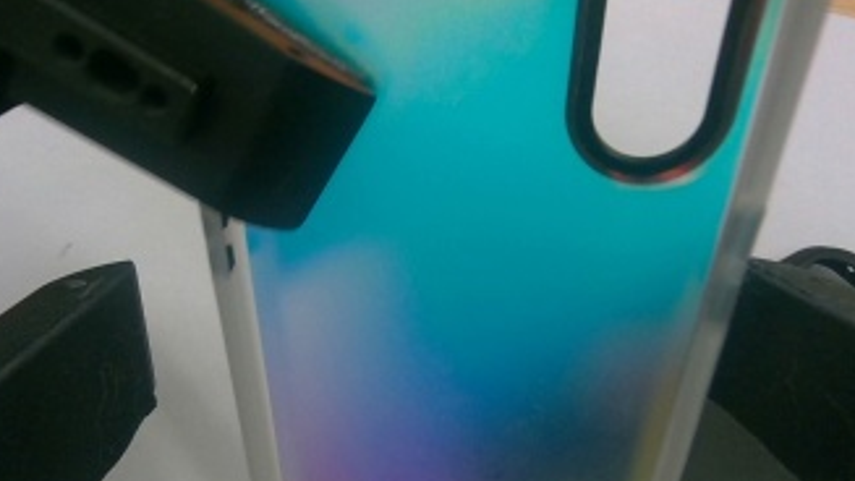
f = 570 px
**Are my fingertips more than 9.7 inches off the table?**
no

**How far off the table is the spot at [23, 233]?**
0.0 inches

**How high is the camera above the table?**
7.9 inches

